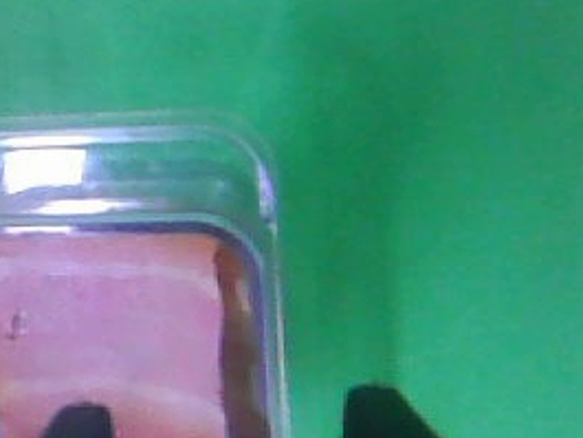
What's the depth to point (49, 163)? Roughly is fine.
about 8 in
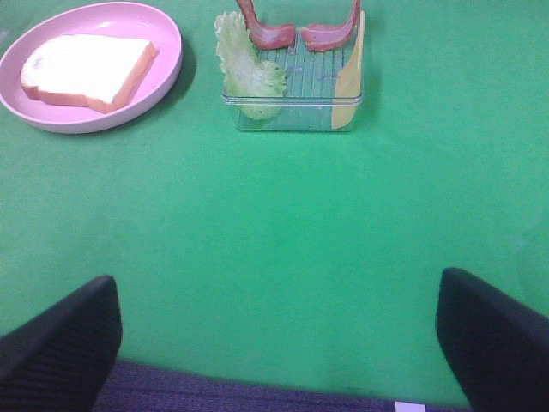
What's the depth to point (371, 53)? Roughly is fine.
about 19 in
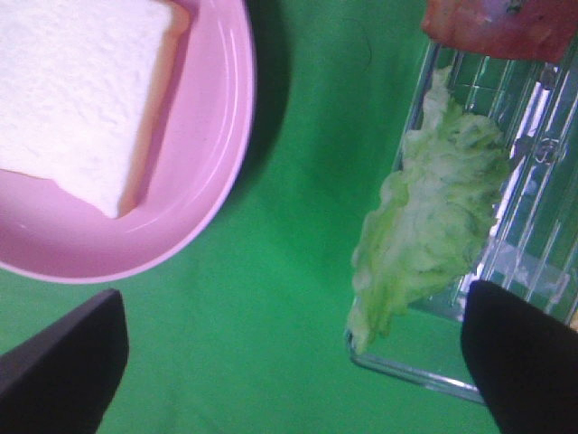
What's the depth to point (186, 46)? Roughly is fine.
about 9 in
